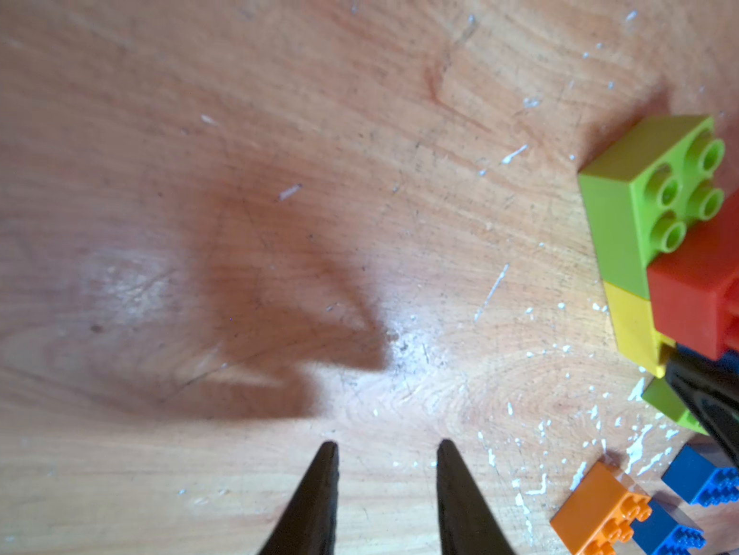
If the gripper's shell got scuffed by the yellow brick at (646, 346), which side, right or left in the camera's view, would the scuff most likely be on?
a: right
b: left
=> a: right
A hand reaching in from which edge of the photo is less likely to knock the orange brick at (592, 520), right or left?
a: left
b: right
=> a: left
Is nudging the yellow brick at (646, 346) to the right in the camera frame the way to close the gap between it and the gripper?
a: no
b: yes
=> a: no
